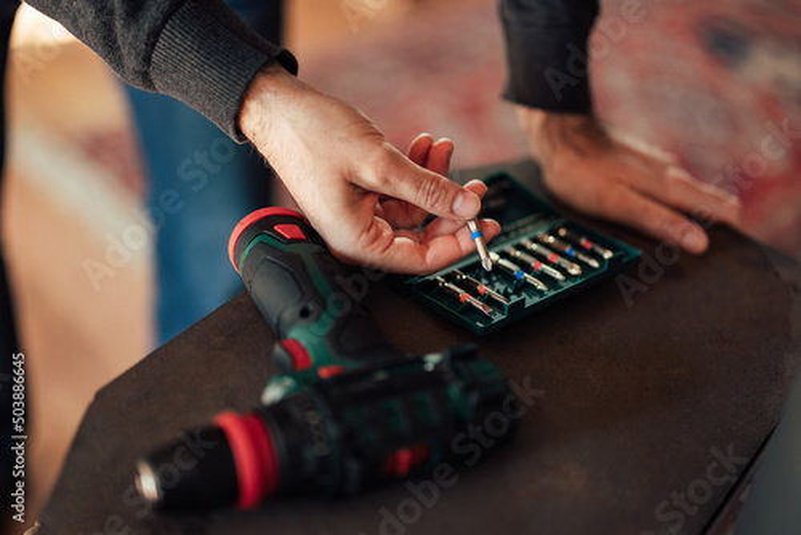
further back: the screwdriver bit set or the green cordless drill ... screwdriver bit set
the green cordless drill width, estimated (meters) ... 0.165
the drill bit near (532, 261) est. width (meters) ... 0.006
the drill bit near (532, 261) depth (meters) ... 0.655
